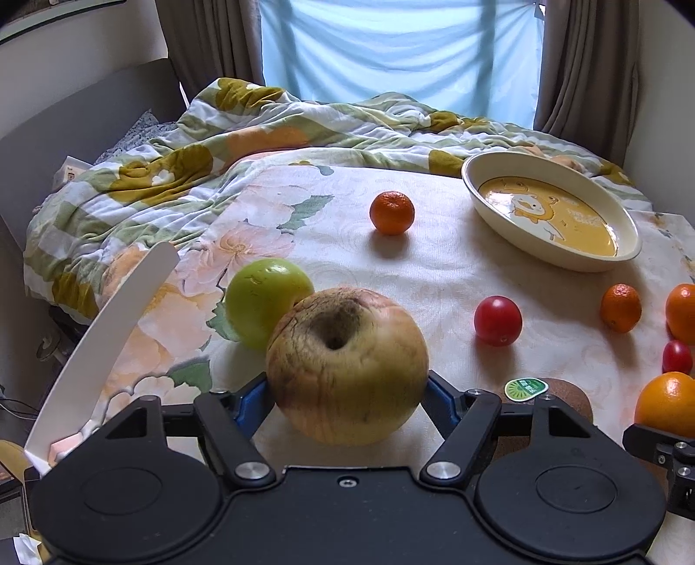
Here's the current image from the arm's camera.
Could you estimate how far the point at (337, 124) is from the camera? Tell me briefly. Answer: Roughly 82.5 cm.
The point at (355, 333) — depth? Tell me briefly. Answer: 12.4 cm.
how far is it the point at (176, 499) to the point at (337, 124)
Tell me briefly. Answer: Around 95.2 cm, point to point.
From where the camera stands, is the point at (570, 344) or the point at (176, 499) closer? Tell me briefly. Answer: Going with the point at (176, 499).
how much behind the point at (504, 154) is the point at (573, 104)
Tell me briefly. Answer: About 61.1 cm.
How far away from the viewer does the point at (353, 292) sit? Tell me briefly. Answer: The depth is 13.7 cm.
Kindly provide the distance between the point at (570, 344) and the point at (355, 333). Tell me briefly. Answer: I get 16.2 cm.
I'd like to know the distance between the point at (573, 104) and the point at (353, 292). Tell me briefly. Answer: ~149.5 cm
